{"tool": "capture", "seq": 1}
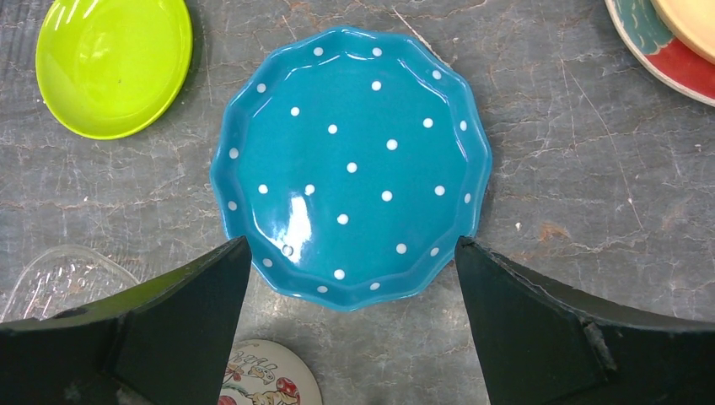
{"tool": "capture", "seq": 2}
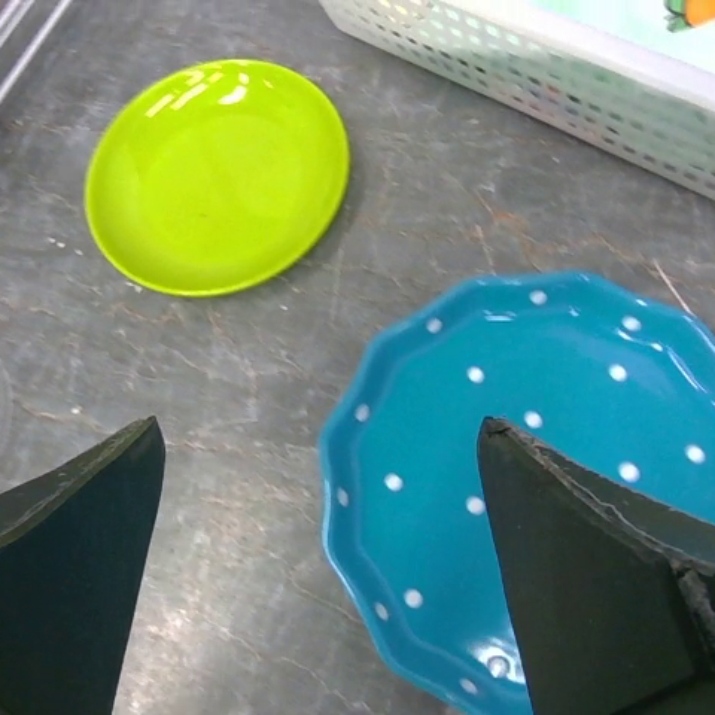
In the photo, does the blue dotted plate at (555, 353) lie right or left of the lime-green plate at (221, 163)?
Right.
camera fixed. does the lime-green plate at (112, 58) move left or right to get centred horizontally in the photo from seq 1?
Right.
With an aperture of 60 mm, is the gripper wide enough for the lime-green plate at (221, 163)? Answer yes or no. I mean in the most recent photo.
No.
